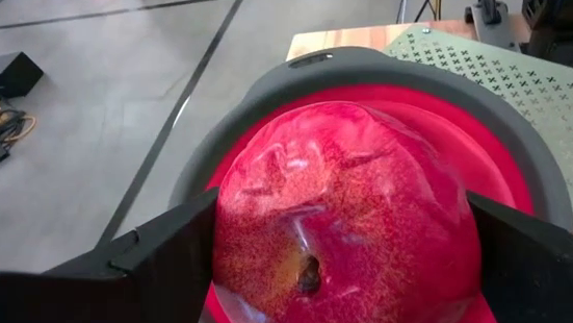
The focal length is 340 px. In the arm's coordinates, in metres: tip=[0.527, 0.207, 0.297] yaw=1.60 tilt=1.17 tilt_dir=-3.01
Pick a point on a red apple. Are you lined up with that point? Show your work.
Red apple: at (344, 213)
Spot straight below the gripper: (340, 202)
Offset right in the image: about 0.004 m
Offset up in the image: about -0.020 m
Image right, in the arm's axes = (cos(yaw), sin(yaw)) = (cos(1.60), sin(1.60)) = (-0.029, 1.000)
Image up, in the arm's axes = (-sin(yaw), cos(yaw)) = (-1.000, -0.029)
Move = offset right * image right + offset up * image up = 0.004 * (-0.029, 1.000) + (-0.020) * (-1.000, -0.029) = (0.020, 0.005) m
Target = tip + move = (0.527, 0.207) + (0.020, 0.005) = (0.547, 0.212) m
Distance to move = sqrt(0.020^2 + 0.005^2) = 0.021 m
Lined up (within 0.02 m)? 0.021 >= 0.02, so no
